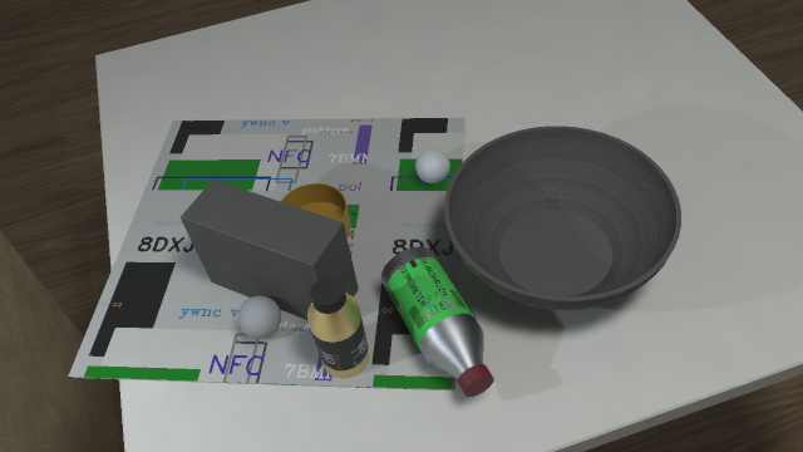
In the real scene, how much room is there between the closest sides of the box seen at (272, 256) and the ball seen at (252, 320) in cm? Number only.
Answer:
0.5
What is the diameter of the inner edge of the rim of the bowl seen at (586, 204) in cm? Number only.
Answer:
21.7
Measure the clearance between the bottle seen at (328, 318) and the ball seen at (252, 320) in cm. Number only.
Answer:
4.8
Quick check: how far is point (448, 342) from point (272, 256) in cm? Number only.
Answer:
18.0
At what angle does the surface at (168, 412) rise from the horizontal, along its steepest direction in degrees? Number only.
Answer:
0
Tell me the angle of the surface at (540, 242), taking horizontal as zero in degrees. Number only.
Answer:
0
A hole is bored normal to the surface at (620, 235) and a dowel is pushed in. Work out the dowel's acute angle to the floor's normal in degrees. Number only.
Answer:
42
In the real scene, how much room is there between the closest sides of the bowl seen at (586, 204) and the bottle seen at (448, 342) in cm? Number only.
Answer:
2.3
